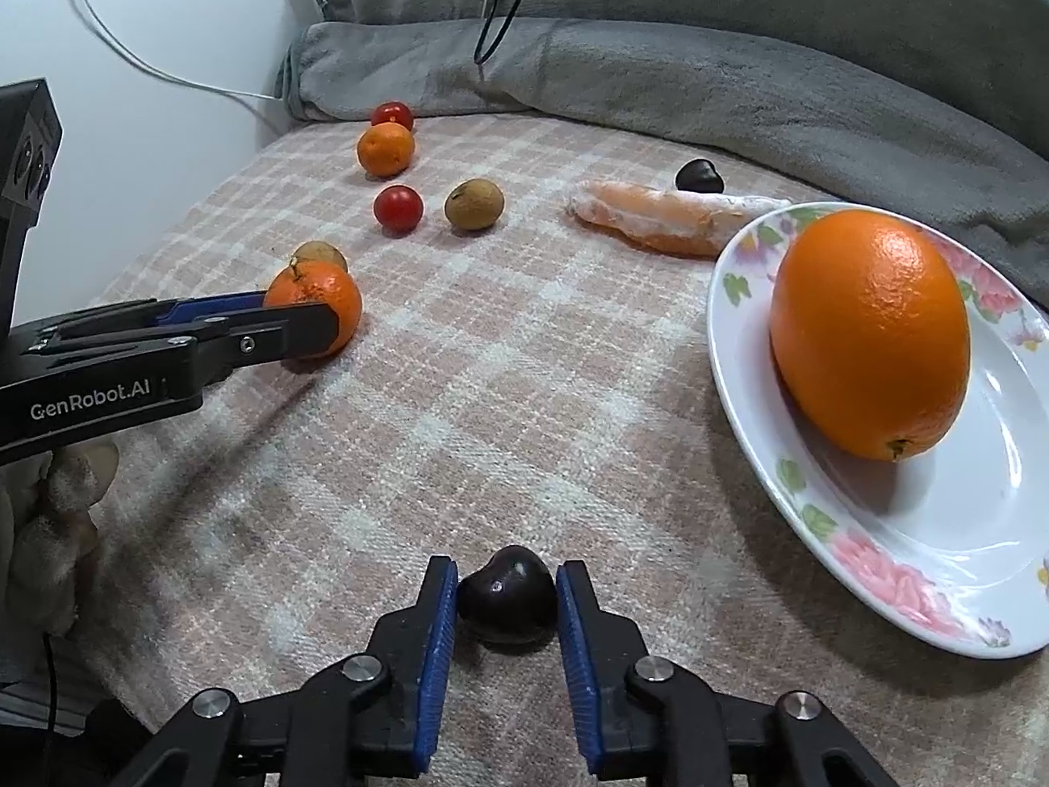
Operator: Does nudging the dark cherry at (x=506, y=596) on its right side, as the camera sees it, move it farther or closer, relative to the large orange at (x=869, y=333)?
Robot: farther
Operator: In a mirrored copy of the camera image, which side of the large orange at (x=869, y=333) would the dark cherry at (x=506, y=596) appear on: right or left?
Robot: right
